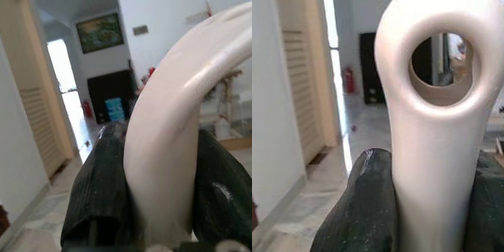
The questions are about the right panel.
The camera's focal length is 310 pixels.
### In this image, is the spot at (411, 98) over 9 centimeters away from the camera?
no

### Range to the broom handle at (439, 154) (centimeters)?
6.5 centimeters

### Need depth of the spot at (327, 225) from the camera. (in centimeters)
6.8 centimeters

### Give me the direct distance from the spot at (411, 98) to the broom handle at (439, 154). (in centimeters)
1.3 centimeters

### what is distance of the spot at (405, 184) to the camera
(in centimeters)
7.0 centimeters

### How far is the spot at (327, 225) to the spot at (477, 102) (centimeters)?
4.2 centimeters

